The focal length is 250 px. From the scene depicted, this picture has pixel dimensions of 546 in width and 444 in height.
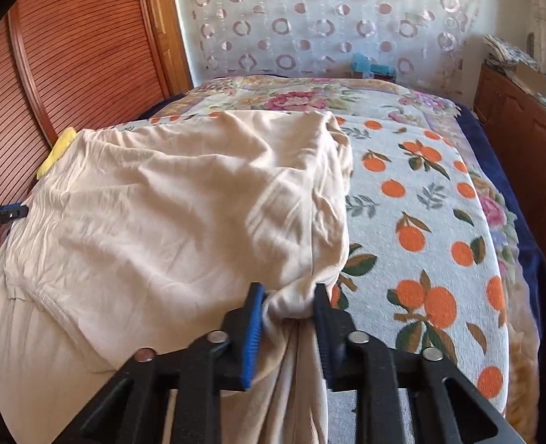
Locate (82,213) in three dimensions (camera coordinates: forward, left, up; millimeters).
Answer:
(208, 207, 10)

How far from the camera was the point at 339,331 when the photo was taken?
0.261ft

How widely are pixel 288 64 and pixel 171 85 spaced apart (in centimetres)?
99.5

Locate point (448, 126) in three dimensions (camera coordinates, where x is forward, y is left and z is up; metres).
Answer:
(0.774, -0.719, 0.404)

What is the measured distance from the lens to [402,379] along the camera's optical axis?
0.197ft

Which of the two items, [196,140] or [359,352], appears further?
[196,140]

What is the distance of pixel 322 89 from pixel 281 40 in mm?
936

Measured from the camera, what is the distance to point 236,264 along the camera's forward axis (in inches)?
6.02

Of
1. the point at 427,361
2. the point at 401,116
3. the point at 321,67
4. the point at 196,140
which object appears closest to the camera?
the point at 427,361

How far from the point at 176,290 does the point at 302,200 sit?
102 mm

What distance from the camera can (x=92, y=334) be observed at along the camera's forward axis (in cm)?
12.6

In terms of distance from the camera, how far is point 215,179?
0.201m

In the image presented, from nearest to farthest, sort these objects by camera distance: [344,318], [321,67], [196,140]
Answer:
[344,318]
[196,140]
[321,67]

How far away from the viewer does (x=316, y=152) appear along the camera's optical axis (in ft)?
0.648

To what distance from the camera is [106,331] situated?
0.432ft

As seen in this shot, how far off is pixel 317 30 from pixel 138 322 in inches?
78.30

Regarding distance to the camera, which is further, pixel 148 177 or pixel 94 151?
pixel 94 151

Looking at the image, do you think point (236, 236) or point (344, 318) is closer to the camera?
point (344, 318)

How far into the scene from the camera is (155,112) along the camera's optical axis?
3.267 ft

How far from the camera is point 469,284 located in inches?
5.82

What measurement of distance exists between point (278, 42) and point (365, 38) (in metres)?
0.665

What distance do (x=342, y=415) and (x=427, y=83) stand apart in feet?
6.667

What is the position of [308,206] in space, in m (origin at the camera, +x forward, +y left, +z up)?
(0.162, -0.023, 0.010)
